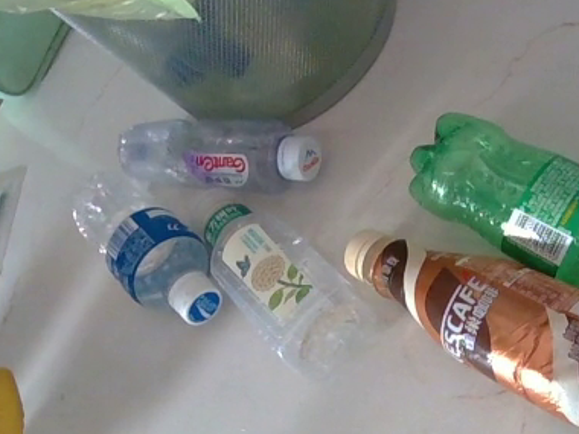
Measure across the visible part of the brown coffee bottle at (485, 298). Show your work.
Physical size ≈ 5.5 cm
Endpoints: (454, 356), (507, 260)
Size in the image = √((507 - 454)² + (356 - 260)²) = 110 px
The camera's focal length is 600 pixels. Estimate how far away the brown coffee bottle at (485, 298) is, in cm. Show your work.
Distance from the camera = focal length · physical size / size in the image = 600 · 5.5 / 110 = 30.0 cm
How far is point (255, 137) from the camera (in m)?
0.427
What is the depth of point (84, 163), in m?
0.601
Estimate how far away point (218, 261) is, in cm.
38.3
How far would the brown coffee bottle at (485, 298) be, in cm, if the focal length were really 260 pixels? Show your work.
Distance from the camera = focal length · physical size / size in the image = 260 · 5.5 / 110 = 13.0 cm
